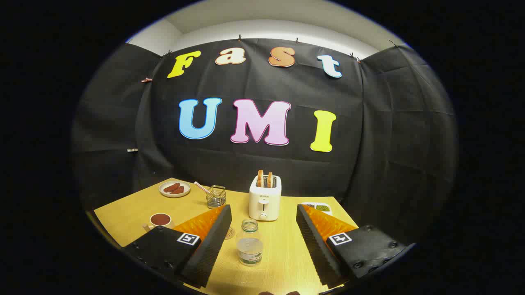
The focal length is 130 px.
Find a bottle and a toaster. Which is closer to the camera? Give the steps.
Bottle: pixel (248, 236), depth ≈ 20.1 cm
Toaster: pixel (265, 196), depth ≈ 44.5 cm
Compare the depths: 20.1 < 44.5
Answer: bottle
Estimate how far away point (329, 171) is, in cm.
80.5
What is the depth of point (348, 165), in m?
0.799
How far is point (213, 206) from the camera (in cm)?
51.4
